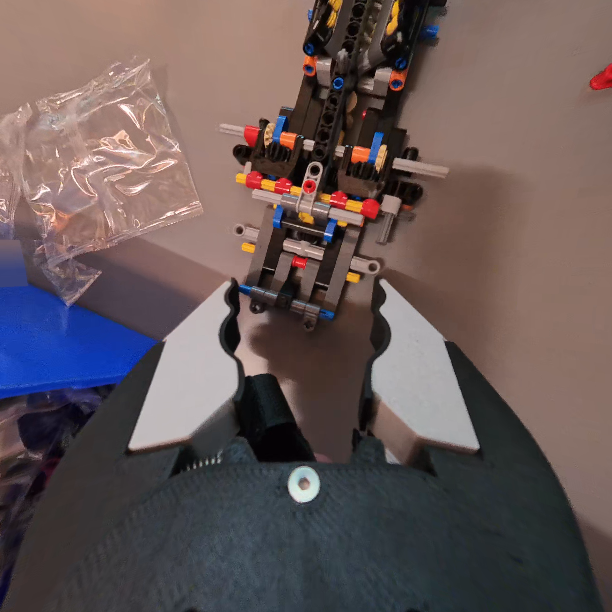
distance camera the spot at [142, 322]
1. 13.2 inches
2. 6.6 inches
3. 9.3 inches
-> 2.
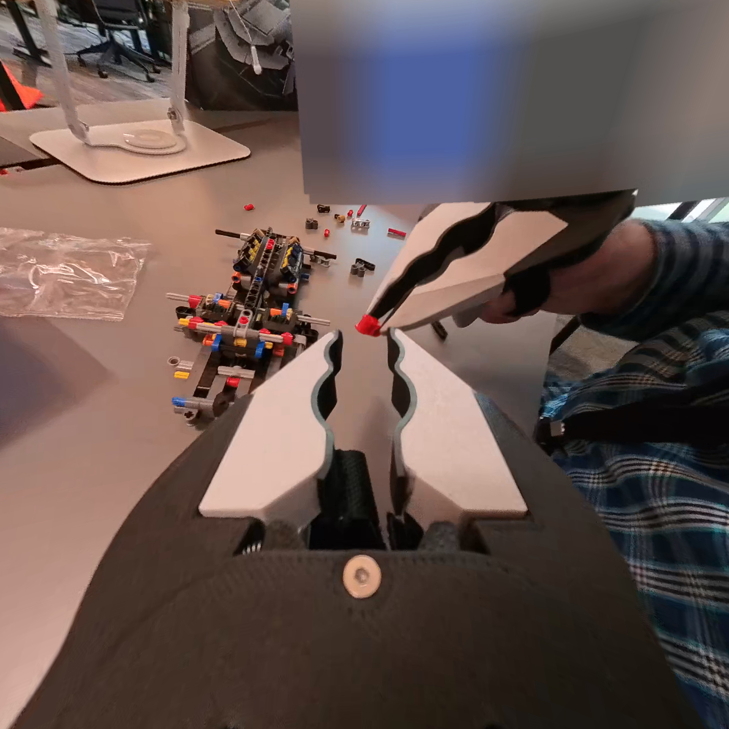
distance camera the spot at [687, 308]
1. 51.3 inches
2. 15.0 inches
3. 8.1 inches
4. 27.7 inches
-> 3.
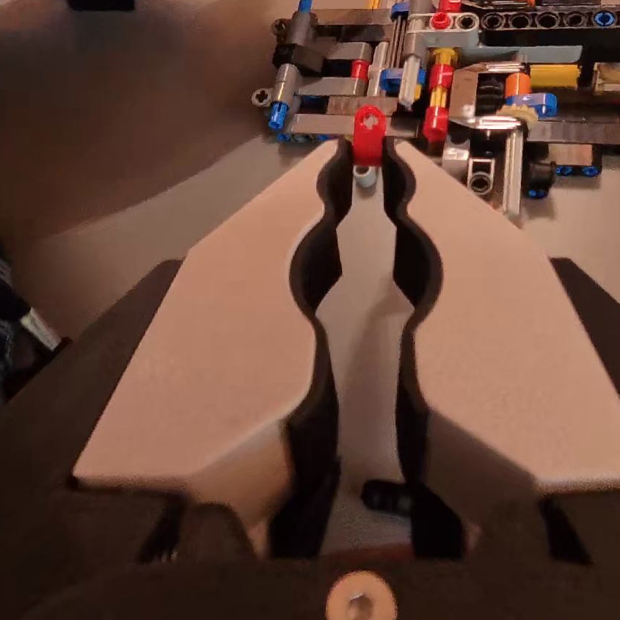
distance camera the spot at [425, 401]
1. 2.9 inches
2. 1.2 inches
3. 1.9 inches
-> 1.
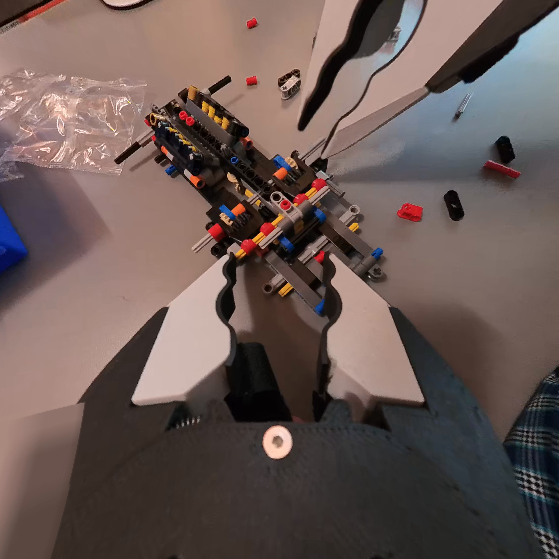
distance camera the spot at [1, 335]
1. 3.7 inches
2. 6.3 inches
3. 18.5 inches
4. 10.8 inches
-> 2.
